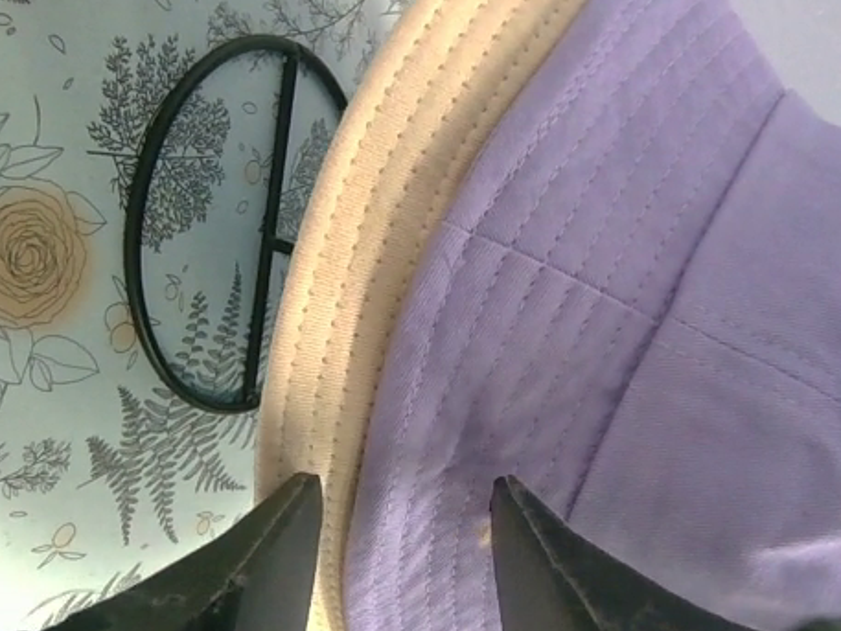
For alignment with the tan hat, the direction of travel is right.
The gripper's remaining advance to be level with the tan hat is 0.057 m.
